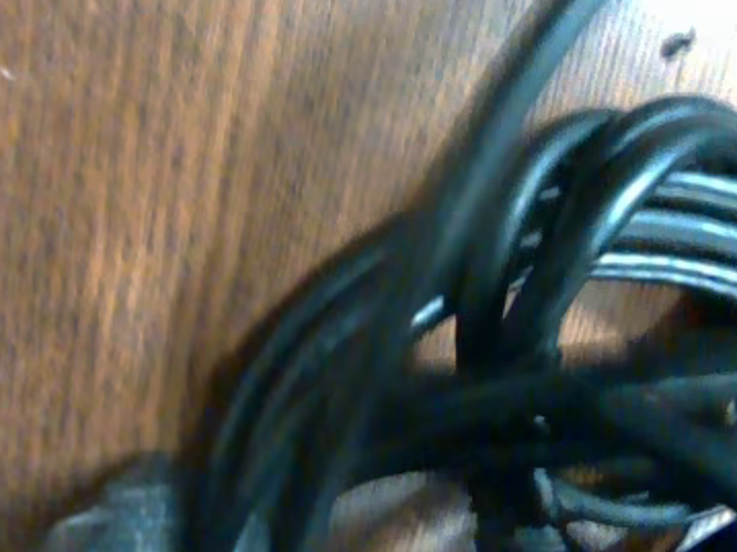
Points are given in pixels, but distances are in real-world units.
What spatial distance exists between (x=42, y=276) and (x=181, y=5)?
0.038m

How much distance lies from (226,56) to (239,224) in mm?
22

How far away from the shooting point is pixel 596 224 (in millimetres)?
87

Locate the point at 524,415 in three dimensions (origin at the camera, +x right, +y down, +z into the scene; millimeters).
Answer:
(20, 17, 85)

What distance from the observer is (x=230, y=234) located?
0.293 ft

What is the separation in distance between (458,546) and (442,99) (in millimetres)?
75

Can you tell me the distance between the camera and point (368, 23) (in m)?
0.087

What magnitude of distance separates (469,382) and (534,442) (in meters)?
0.011

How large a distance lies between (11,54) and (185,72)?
2.0 cm

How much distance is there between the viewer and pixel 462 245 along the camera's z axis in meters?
0.091

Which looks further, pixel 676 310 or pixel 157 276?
pixel 676 310

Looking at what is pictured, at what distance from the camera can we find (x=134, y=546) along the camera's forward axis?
0.237ft

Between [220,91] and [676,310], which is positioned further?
[676,310]

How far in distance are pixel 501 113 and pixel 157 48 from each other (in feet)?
0.154

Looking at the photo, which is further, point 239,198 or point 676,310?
point 676,310

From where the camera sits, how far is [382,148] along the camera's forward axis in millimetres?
92

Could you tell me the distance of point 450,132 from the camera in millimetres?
94

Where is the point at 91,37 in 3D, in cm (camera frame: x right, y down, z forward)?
(-3.3, -2.9, 7.7)

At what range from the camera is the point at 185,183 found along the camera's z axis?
0.281ft

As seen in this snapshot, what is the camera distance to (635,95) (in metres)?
0.101

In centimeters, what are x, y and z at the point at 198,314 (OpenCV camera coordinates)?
(-2.4, 0.5, 9.1)
